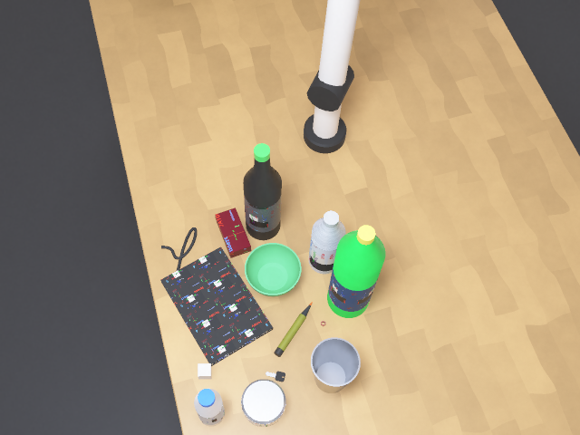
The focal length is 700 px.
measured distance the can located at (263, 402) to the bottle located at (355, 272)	1.0 ft.
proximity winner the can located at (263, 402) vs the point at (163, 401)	The can located at (263, 402).
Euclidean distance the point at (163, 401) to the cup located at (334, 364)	3.3 ft.
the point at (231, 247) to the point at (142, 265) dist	3.4 ft.
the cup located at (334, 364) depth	4.5 ft.
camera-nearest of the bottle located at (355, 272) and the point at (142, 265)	The bottle located at (355, 272).
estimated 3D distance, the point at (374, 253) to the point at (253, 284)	1.1 ft.
